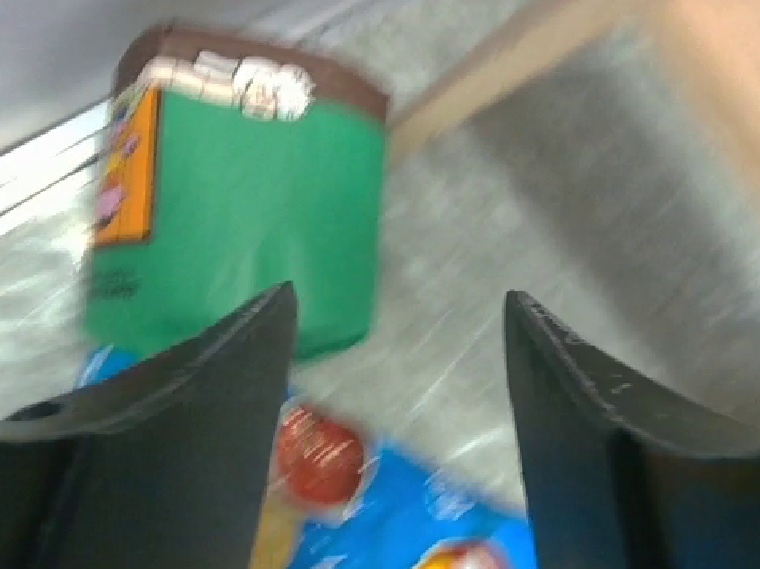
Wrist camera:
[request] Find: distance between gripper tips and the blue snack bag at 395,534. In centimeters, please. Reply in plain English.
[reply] It's 17.9 cm.
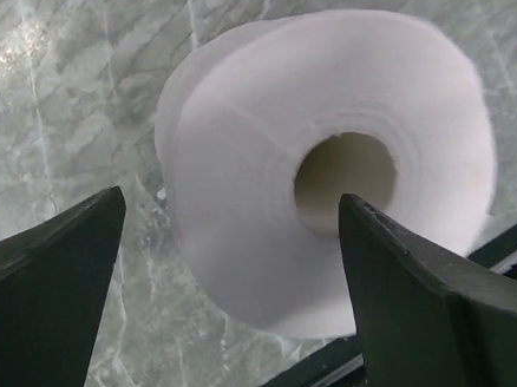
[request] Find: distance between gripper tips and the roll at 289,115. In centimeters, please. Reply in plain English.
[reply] It's 3.5 cm.
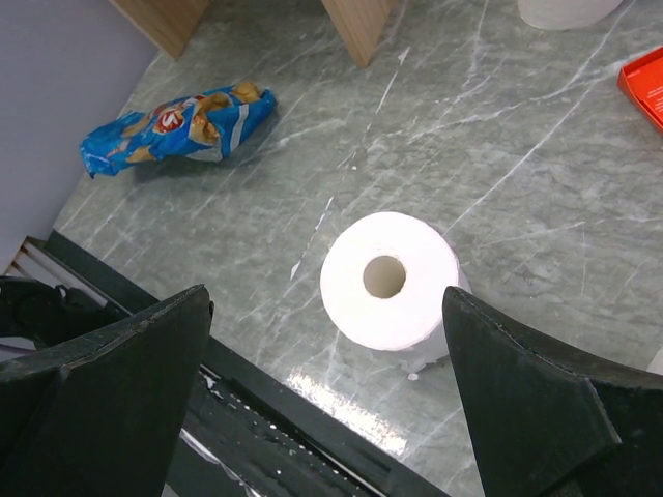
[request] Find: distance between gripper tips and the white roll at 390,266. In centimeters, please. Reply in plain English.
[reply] It's 17.7 cm.
